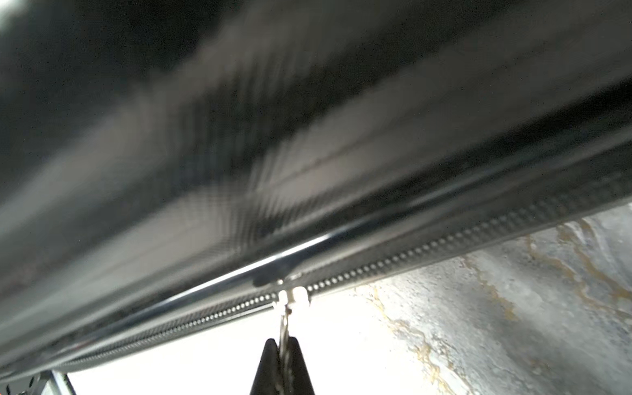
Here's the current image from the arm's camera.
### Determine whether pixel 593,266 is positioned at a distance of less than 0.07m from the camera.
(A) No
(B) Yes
(A) No

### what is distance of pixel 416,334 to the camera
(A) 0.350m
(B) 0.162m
(B) 0.162m

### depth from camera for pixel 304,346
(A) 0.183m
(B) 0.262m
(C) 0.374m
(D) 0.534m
(A) 0.183m

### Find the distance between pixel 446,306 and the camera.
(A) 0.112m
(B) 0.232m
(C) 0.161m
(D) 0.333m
(C) 0.161m

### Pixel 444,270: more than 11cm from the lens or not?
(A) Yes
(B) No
(A) Yes

